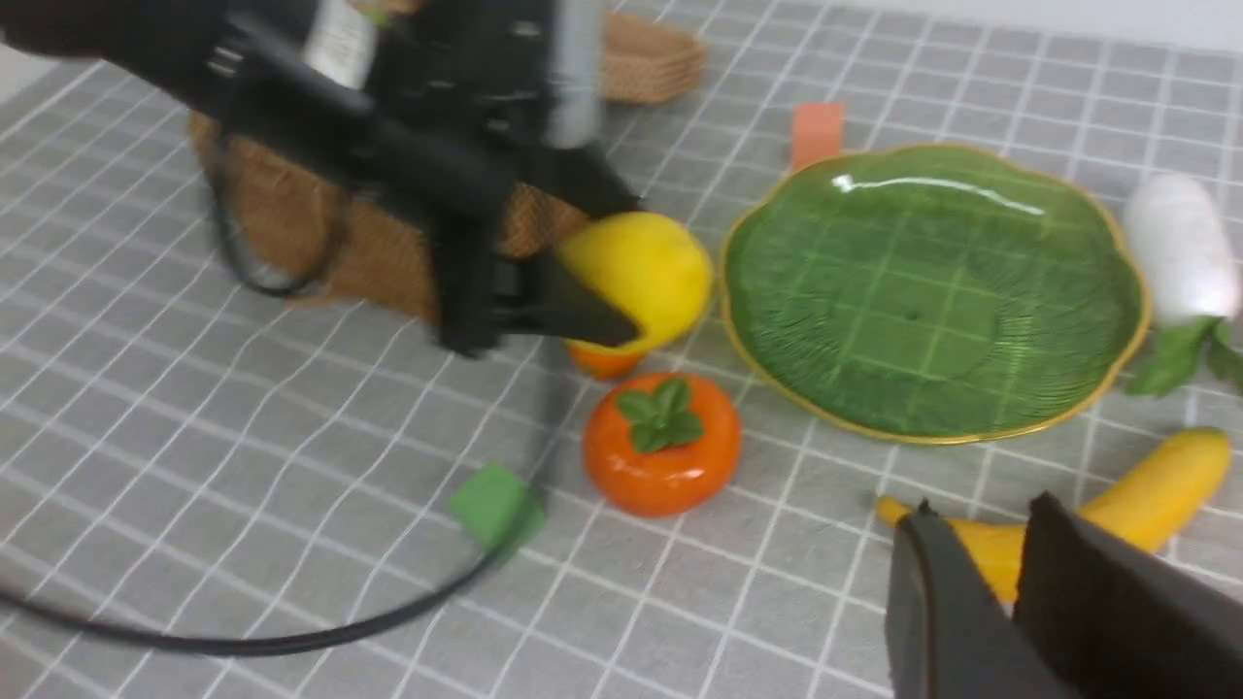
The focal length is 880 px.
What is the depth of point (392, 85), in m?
0.302
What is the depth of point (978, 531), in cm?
43.8
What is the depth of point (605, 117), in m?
0.749
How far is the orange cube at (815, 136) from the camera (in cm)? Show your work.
Real size ≈ 3.6 cm
Endpoints: (791, 136), (842, 137)
Size in the image = √((842 − 791)² + (137 − 136)²) = 51 px
Distance = focal length × real size / size in the image = 880 × 3.6 / 51 = 62.1 cm
